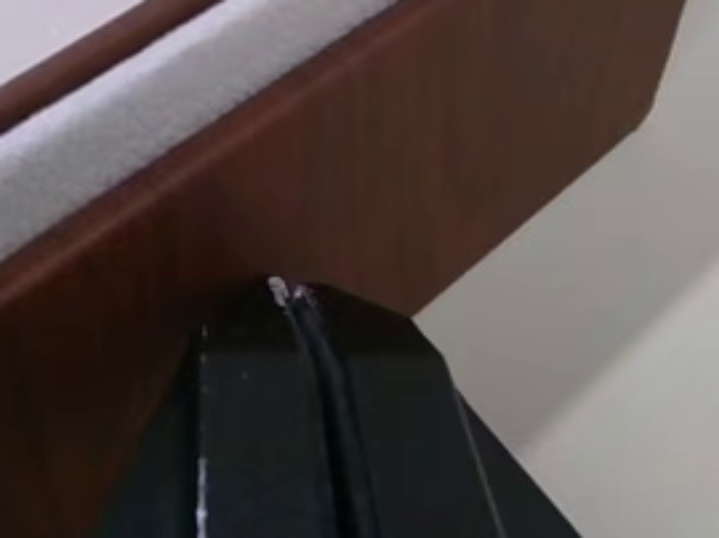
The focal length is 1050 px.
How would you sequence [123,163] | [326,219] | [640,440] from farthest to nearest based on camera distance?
[640,440], [326,219], [123,163]

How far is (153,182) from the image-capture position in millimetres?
82

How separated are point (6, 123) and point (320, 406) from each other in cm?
3.1

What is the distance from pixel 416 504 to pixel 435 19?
0.167 feet

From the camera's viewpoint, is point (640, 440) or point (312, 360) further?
point (640, 440)

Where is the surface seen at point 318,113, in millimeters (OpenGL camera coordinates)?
(-4, 14, -92)

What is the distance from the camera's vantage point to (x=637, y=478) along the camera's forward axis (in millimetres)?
122

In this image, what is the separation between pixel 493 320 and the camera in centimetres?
13.5

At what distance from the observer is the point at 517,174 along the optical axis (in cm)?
13.4

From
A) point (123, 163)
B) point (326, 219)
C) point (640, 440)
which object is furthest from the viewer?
point (640, 440)

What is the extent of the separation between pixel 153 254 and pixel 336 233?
27mm

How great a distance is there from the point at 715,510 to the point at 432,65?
5.8 cm

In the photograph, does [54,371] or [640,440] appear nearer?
[54,371]

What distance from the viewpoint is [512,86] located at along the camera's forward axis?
0.12 metres

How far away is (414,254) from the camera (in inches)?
4.89

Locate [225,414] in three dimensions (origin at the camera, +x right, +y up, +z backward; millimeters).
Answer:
(-10, -10, -74)

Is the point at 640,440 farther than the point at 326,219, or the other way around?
the point at 640,440

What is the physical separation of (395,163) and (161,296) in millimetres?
31

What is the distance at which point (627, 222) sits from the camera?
14.6 centimetres

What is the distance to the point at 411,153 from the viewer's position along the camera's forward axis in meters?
0.11

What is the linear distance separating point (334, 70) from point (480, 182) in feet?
0.13

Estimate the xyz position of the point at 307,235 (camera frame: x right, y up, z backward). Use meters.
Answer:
(-0.005, 0.003, -0.101)

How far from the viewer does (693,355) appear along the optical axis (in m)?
0.13
